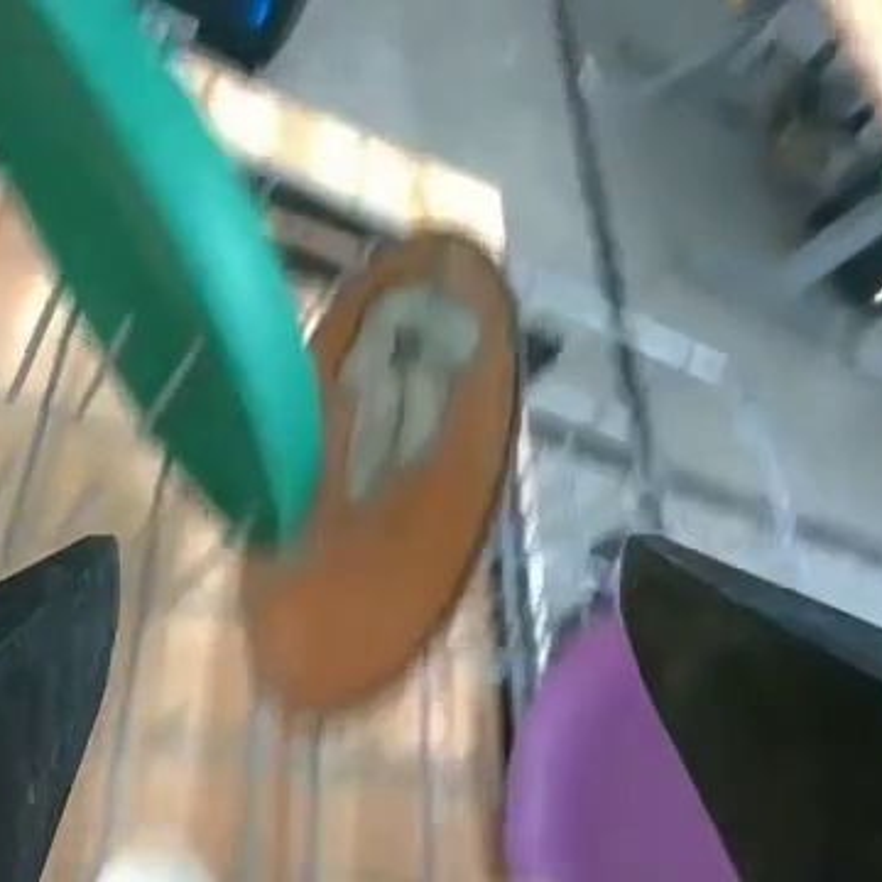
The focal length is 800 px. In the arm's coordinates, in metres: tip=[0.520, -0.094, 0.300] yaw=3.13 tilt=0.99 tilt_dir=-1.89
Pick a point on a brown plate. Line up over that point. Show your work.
Brown plate: at (351, 599)
Where the gripper would land: (52, 822)
Offset right in the image ≈ 0.083 m
Offset up in the image ≈ 0.073 m
Image right, in the arm's axes = (cos(yaw), sin(yaw)) = (cos(3.13), sin(3.13)) = (-1.000, 0.012)
Image up, in the arm's axes = (-sin(yaw), cos(yaw)) = (-0.012, -1.000)
Move = offset right × image right + offset up × image up = 0.083 × (-1.000, 0.012) + 0.073 × (-0.012, -1.000) = (-0.084, -0.072) m
New position = tip + move = (0.520, -0.094) + (-0.084, -0.072) = (0.436, -0.166) m
Length of the move = √((-0.084)² + (-0.072)²) = 0.111 m
Lined up before the move (within 0.02 m)? 0.111 ≥ 0.02, so no
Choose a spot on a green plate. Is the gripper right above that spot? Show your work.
Green plate: at (126, 184)
Where the gripper would land: (52, 822)
Offset right in the image ≈ -0.041 m (as if seen from straight overhead; perspective puts the point's pixel right of the landing spot)
Offset up in the image ≈ 0.119 m
Image right, in the arm's axes = (cos(yaw), sin(yaw)) = (cos(3.13), sin(3.13)) = (-1.000, 0.012)
Image up, in the arm's axes = (-sin(yaw), cos(yaw)) = (-0.012, -1.000)
Move = offset right × image right + offset up × image up = -0.041 × (-1.000, 0.012) + 0.119 × (-0.012, -1.000) = (0.040, -0.119) m
New position = tip + move = (0.520, -0.094) + (0.040, -0.119) = (0.560, -0.213) m
Length of the move = √(0.040² + (-0.119)²) = 0.126 m
Lined up (within 0.02 m)? 0.126 ≥ 0.02, so no
